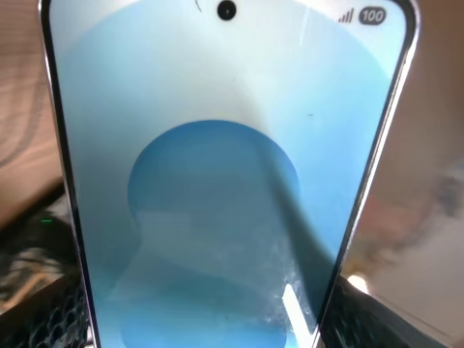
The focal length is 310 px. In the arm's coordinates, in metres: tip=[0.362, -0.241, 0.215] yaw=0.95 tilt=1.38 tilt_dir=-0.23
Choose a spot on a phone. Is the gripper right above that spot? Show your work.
Phone: at (224, 97)
Where the gripper would land: (204, 285)
Gap right in the picture ≈ 0.047 m
Gap up in the picture ≈ 0.031 m
Picture right, in the arm's axes = (cos(yaw), sin(yaw)) = (cos(0.95), sin(0.95)) = (0.582, 0.813)
Picture up, in the arm's axes = (-sin(yaw), cos(yaw)) = (-0.813, 0.582)
Move = gap right × picture right + gap up × picture up = 0.047 × (0.582, 0.813) + 0.031 × (-0.813, 0.582) = (0.002, 0.056) m
New position = tip + move = (0.362, -0.241) + (0.002, 0.056) = (0.364, -0.185) m
Distance to move = √(0.002² + 0.056²) = 0.056 m
Lined up (within 0.02 m)? 0.056 ≥ 0.02, so no
